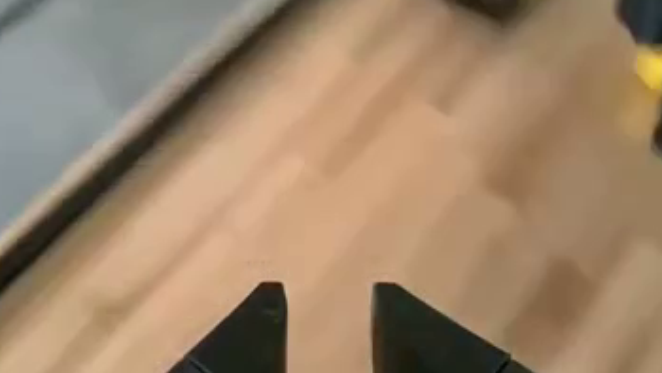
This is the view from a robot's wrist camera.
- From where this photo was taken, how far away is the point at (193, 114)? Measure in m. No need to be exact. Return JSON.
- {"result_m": 0.55}
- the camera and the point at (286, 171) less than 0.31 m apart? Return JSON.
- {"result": false}
